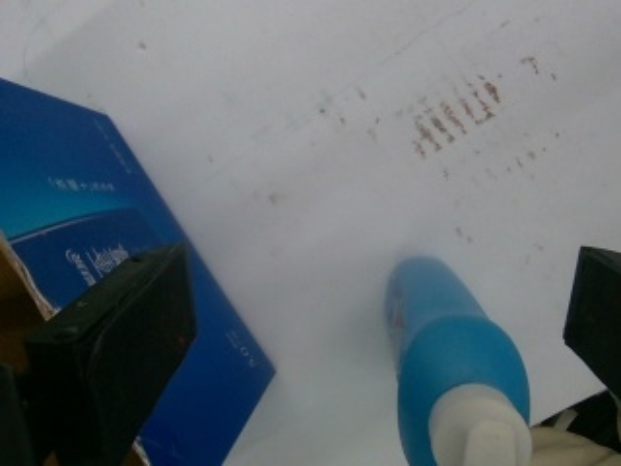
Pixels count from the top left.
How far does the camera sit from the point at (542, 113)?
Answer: 0.294 m
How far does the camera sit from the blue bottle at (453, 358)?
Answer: 0.149 m
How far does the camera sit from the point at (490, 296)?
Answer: 0.312 m
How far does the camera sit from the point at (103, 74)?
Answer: 0.328 m
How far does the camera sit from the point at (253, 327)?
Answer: 0.331 m
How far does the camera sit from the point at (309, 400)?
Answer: 0.332 m
